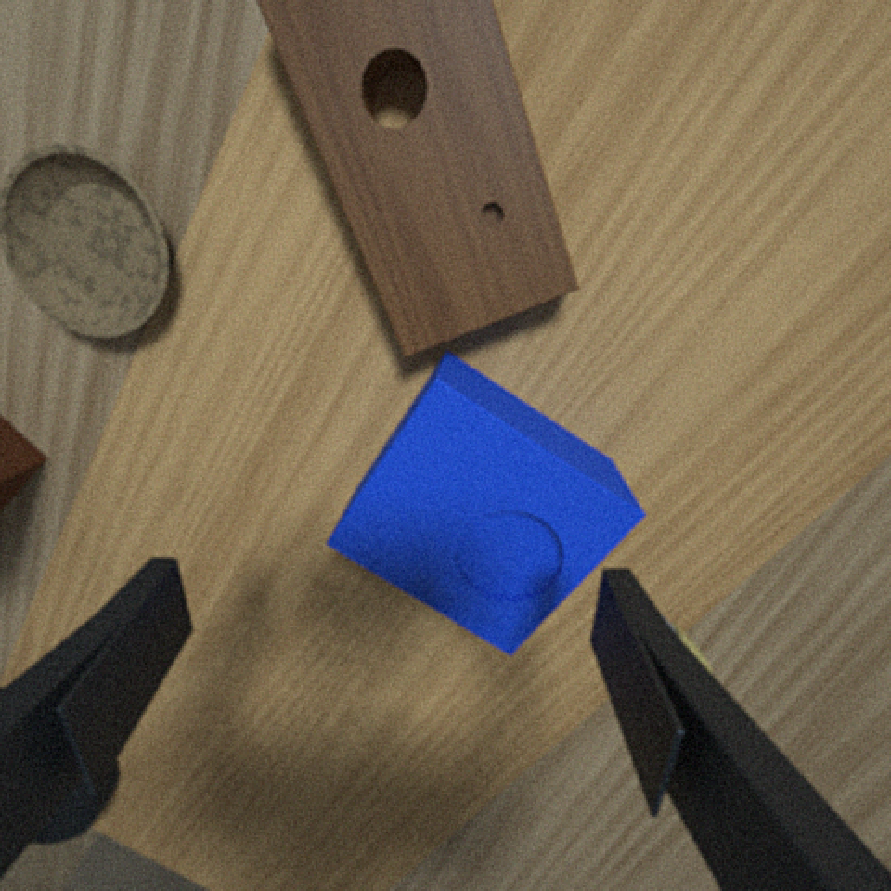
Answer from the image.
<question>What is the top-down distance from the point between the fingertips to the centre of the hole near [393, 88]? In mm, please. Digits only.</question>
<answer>113</answer>
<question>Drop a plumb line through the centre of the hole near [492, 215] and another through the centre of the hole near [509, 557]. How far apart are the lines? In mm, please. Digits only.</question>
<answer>94</answer>
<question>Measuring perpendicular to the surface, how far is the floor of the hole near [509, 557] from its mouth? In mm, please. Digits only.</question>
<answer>3</answer>
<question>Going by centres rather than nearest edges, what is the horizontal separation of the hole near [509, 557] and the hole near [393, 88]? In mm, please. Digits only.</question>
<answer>129</answer>
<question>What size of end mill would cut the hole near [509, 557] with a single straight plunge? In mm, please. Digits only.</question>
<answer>31</answer>
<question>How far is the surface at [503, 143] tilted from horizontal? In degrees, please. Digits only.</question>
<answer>0</answer>
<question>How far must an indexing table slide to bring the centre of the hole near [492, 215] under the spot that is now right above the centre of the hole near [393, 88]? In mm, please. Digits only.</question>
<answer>40</answer>
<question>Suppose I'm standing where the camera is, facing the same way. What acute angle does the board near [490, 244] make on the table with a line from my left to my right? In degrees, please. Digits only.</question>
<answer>69</answer>
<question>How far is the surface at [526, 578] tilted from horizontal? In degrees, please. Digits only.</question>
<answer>0</answer>
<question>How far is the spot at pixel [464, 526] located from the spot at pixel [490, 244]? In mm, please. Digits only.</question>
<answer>80</answer>
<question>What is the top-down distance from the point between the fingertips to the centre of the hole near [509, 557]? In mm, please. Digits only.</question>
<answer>31</answer>
